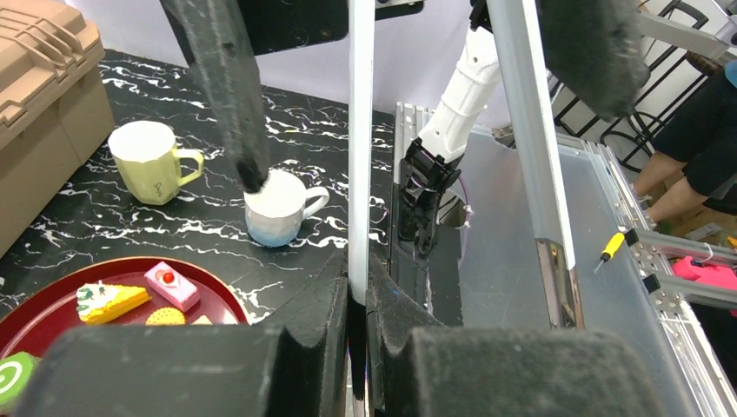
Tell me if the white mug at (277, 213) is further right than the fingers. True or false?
false

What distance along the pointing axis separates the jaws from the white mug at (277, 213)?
Roughly 251mm.

